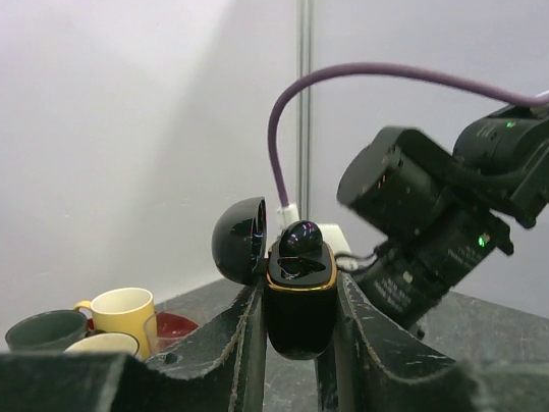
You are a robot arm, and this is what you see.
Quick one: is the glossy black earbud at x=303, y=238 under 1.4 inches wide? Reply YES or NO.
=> YES.
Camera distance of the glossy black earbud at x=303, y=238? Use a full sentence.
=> The glossy black earbud at x=303, y=238 has a depth from the camera of 5.4 inches.
